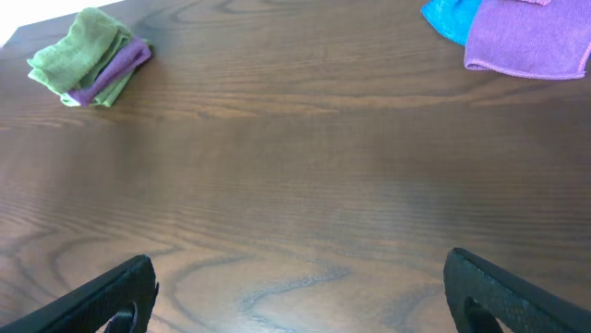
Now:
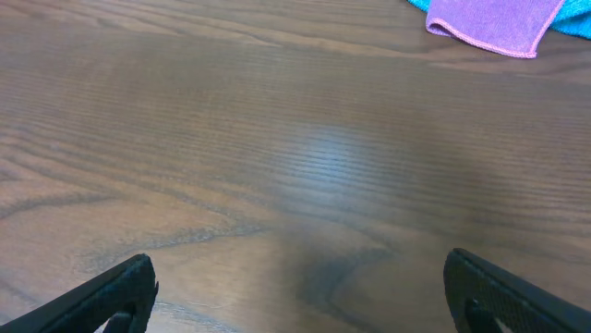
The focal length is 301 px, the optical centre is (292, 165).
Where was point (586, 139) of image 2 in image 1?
out of view
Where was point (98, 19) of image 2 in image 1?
[198, 113]
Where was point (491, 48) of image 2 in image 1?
[534, 76]
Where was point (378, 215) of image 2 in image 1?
[435, 256]
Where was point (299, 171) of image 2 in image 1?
[368, 224]
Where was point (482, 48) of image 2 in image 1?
[524, 77]
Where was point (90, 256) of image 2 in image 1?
[239, 300]
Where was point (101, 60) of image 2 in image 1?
[209, 148]
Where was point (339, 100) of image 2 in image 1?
[392, 155]
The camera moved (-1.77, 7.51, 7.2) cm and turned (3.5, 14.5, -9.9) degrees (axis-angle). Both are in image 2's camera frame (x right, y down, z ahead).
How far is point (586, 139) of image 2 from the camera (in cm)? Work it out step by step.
In image 1: out of view, so can't triangulate
Estimated depth ~ 22.6 cm
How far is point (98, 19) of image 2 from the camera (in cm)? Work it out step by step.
In image 1: (198, 113)
Lens distortion: small
With the camera's turn undone = (198, 113) rotated by (-3.5, -14.5, 9.9) degrees = (118, 103)
Shift in y = 103 - 19 = 84 px
Pixels from centre = 103 - 165 = -62 px
Depth = (focal length * move down - pixels from centre * move ahead) / shift = (301 * 7.51 - (-62) * 7.2) / 84 = (2260.51 - (-446.4)) / 84 = 2706.91 / 84 = 32.2 cm
